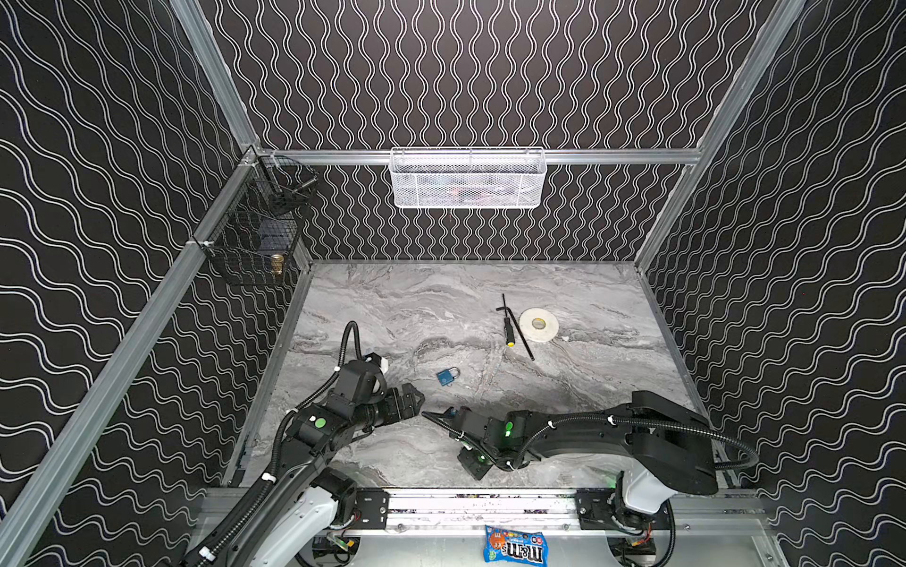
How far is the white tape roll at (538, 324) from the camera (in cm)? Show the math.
Endpoints: (524, 310), (552, 338)
True size: about 11.9 cm
Size in the image = sqrt((552 - 524)^2 + (338 - 310)^2) = 40 px
Focal length: about 350 px
Depth = focal length * true size / size in the image = 350 * 11.9 / 40 = 104.1 cm
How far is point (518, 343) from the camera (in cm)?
102.3
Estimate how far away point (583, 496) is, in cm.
77.0
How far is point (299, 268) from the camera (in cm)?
124.0
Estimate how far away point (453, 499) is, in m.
0.777
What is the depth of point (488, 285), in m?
1.167
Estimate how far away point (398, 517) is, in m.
0.752
